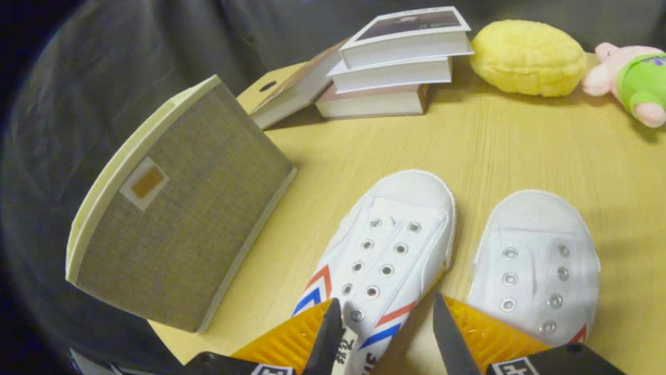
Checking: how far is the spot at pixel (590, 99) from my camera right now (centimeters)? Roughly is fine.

21cm.

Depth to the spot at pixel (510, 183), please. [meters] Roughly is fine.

0.20m.

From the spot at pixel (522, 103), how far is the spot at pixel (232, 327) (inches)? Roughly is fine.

18in.

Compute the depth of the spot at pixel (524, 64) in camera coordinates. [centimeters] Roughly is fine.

22cm.

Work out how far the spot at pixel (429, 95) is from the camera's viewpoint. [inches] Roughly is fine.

14in.

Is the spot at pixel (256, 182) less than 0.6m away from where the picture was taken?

Yes.

